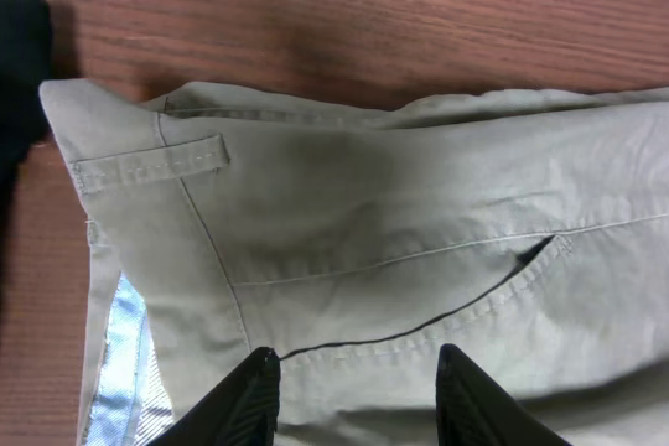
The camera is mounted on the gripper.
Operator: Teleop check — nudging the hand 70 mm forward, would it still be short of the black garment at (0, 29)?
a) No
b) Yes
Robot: b
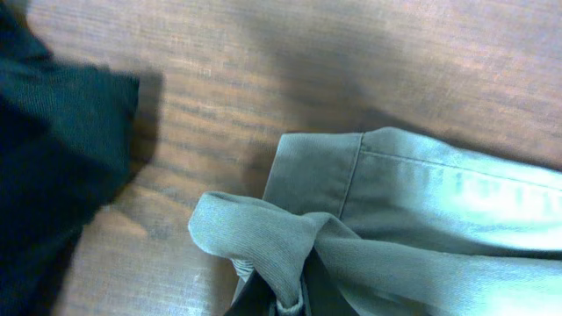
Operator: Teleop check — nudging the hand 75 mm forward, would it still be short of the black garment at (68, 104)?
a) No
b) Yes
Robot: a
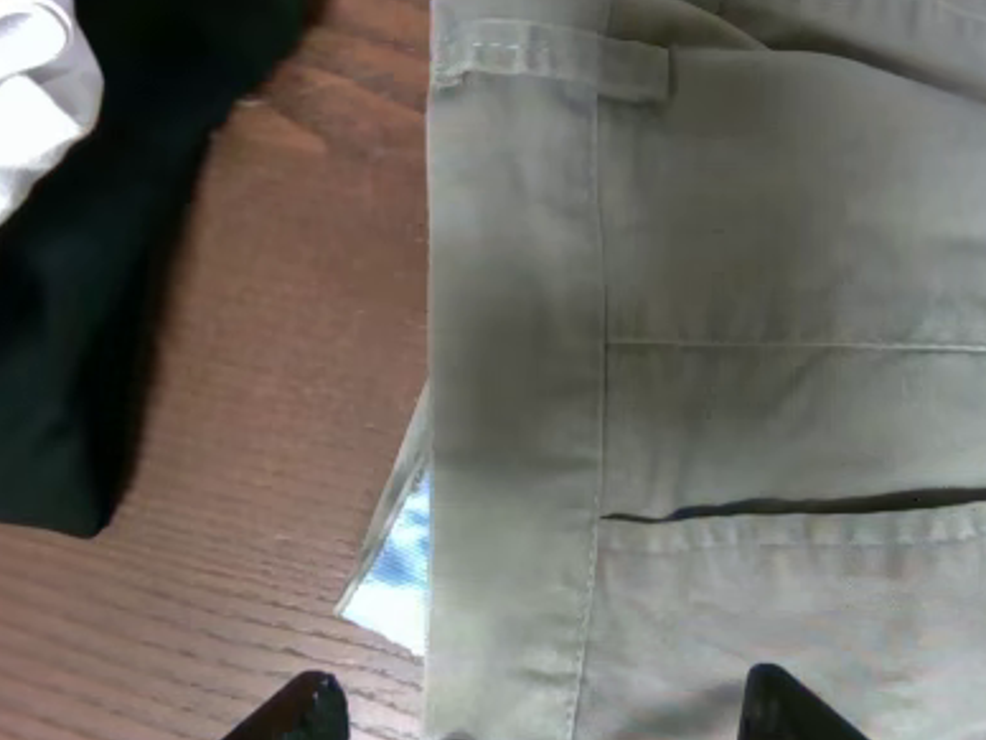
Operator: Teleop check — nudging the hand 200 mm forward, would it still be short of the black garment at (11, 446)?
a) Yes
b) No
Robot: b
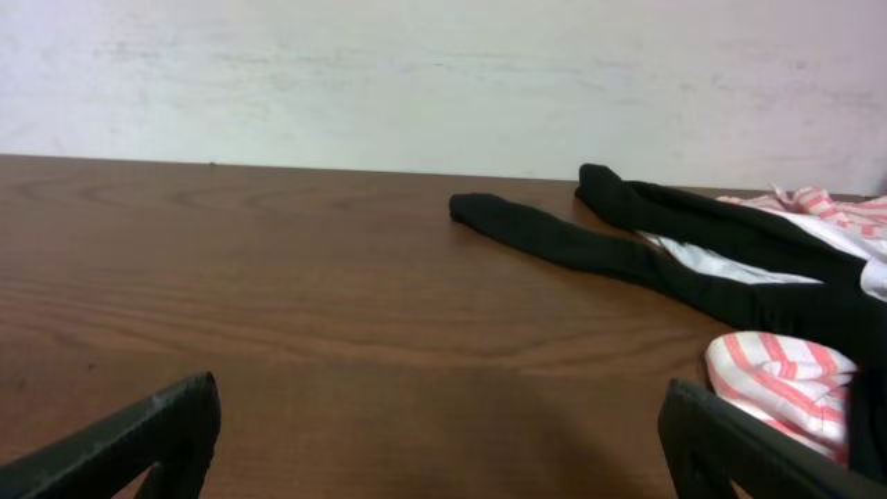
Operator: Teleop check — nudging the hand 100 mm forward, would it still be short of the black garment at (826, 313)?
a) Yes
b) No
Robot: a
